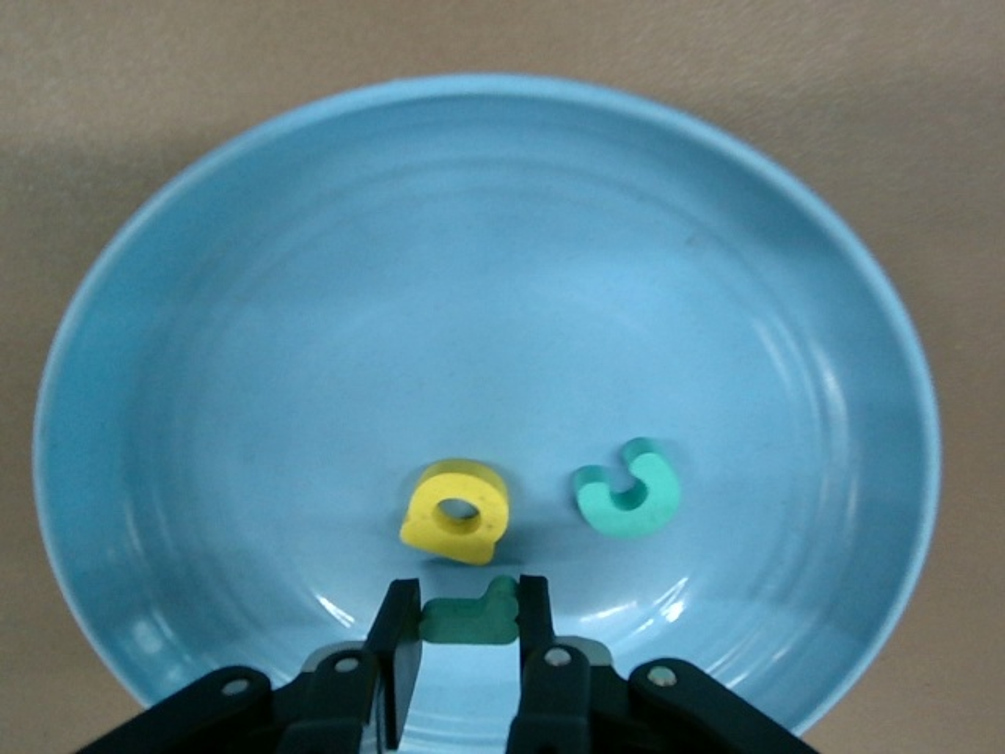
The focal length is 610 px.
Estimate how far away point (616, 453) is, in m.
0.152
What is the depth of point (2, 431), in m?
0.151
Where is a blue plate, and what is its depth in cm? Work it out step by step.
Location: (514, 274)
Opposite edges: (44, 376), (936, 415)
Size in the image = sqrt((936 - 44)^2 + (415 - 376)^2) = 893 px
Physical size ≈ 17.9 cm
Distance from the camera = focal length * physical size / size in the image = 610 * 17.9 / 893 = 12.2 cm
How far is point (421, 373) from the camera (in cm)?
14.4
